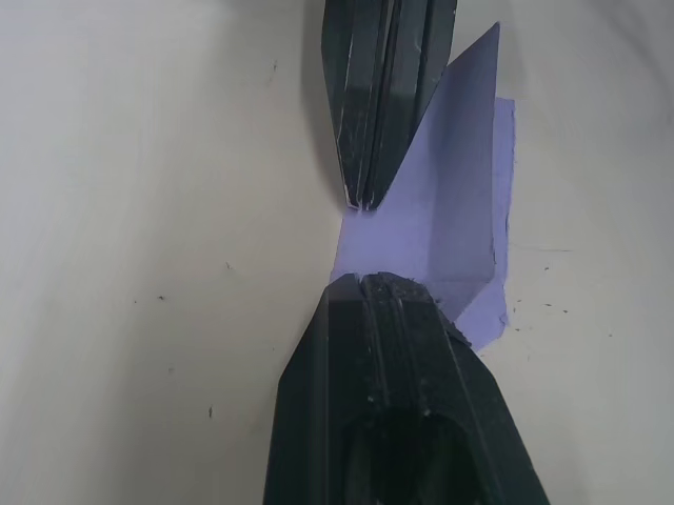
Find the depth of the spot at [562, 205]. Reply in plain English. Its depth is about 120 mm.
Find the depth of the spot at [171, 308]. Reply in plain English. Its depth is about 91 mm.
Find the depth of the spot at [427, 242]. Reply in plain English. Its depth is about 107 mm.
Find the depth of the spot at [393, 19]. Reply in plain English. Its depth is about 94 mm.
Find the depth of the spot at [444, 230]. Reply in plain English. Its depth is about 107 mm.
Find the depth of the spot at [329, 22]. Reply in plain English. Its depth is about 97 mm.
